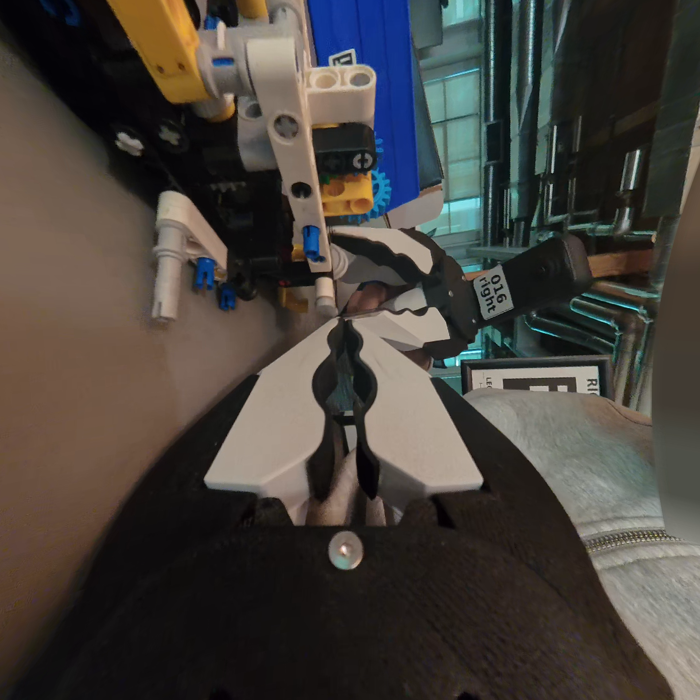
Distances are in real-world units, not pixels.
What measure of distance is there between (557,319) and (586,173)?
173.7 centimetres

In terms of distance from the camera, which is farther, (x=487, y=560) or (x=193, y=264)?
(x=193, y=264)

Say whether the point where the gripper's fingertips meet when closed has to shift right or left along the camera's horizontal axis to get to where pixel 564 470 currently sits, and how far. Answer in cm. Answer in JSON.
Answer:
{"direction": "right", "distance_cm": 16.0}

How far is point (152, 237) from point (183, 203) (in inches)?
0.55

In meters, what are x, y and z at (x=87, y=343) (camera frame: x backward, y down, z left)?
(-0.060, -0.001, 0.054)

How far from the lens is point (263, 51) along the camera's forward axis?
0.175ft

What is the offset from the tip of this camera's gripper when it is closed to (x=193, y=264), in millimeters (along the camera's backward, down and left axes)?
(58, -13, 50)

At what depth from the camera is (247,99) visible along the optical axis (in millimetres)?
69

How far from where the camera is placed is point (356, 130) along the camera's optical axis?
77 millimetres

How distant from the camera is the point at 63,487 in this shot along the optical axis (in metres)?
0.05

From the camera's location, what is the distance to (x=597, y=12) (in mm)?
3081

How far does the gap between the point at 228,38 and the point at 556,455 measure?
293 mm

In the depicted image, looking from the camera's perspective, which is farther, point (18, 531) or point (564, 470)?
point (564, 470)

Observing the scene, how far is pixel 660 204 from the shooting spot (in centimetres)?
203.0

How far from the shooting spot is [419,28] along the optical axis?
4.55m

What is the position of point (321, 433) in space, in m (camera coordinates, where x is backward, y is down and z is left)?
(-0.076, 0.022, 0.008)

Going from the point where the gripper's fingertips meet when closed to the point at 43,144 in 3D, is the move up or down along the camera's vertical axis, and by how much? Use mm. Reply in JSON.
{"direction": "up", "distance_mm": 25}

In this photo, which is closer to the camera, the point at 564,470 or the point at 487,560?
the point at 487,560

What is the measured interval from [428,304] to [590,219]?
14.490 feet

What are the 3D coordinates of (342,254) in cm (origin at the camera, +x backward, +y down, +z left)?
(-15.5, -5.0, 0.4)

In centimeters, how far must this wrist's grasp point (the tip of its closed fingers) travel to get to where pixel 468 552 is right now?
11.5

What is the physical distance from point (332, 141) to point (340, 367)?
0.818ft

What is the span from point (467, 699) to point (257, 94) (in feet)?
0.34

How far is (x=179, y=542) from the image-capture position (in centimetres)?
5.5

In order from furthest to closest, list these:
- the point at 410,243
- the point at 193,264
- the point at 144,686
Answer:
the point at 410,243 → the point at 193,264 → the point at 144,686

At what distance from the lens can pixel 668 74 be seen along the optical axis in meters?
1.89

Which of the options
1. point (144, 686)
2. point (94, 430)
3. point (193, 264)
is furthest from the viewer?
point (193, 264)
